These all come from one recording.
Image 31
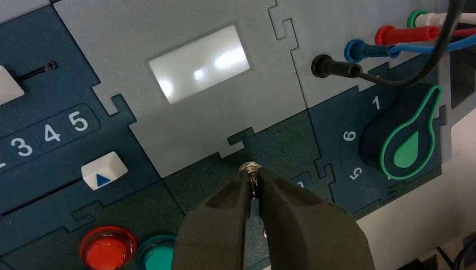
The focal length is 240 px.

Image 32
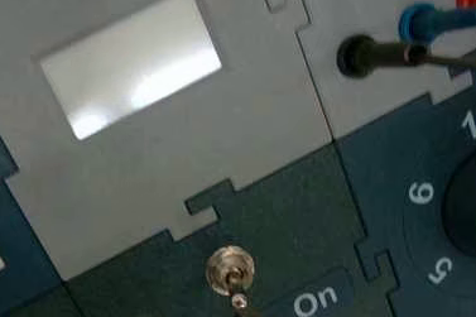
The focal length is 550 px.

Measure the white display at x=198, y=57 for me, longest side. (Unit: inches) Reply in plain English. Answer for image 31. 1.9 inches end to end.
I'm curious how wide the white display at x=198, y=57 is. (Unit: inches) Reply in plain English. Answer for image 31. That'd be about 1.0 inches.
